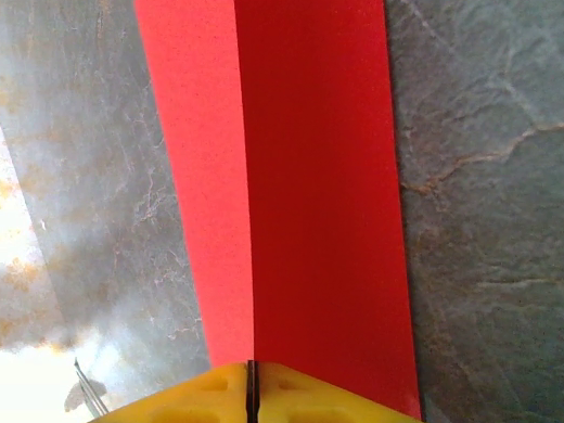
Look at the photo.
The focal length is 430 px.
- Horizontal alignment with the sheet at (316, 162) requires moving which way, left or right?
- My answer: right.
